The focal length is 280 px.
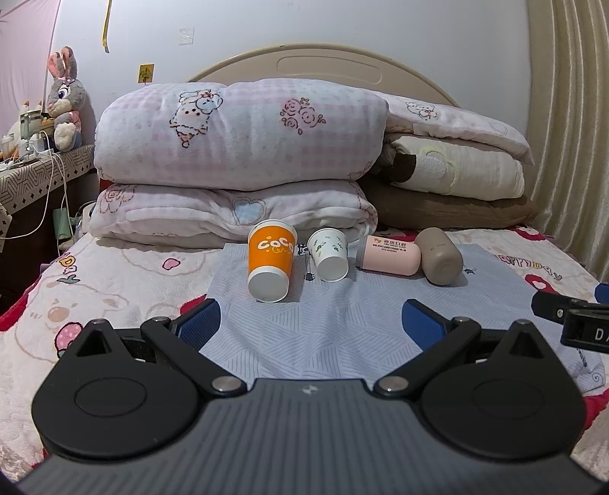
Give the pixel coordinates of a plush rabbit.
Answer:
(65,99)

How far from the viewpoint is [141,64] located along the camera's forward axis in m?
0.906

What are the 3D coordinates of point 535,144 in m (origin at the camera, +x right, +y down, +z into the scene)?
(1.122, -0.450, 1.009)

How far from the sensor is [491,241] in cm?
68.4

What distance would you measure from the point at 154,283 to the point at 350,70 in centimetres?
95.4

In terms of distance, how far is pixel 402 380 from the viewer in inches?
2.41

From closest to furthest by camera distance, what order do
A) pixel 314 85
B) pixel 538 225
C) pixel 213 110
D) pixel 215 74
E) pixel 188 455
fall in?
pixel 188 455, pixel 213 110, pixel 314 85, pixel 215 74, pixel 538 225

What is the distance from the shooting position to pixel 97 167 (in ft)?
1.499

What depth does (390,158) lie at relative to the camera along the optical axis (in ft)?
2.254

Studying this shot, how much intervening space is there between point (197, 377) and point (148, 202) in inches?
20.70

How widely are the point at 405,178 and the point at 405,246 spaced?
0.884ft

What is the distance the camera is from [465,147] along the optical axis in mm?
677

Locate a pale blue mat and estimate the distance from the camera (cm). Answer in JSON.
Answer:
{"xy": [324, 324], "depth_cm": 36.7}

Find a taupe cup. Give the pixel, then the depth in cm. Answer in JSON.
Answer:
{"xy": [440, 261], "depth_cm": 43.9}

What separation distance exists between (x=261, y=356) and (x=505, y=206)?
82.3 centimetres

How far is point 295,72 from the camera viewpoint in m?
0.919

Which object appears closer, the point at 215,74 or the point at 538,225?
the point at 215,74

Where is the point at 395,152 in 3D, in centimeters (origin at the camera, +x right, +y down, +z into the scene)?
(22.4, -21.3, 68.5)

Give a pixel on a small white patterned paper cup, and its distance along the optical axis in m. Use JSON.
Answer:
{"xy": [329, 254], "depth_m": 0.449}

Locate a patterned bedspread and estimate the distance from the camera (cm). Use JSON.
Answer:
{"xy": [95, 289], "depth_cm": 38.7}

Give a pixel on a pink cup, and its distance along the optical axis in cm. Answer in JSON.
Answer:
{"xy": [392, 254], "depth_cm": 46.9}

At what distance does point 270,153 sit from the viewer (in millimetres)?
506
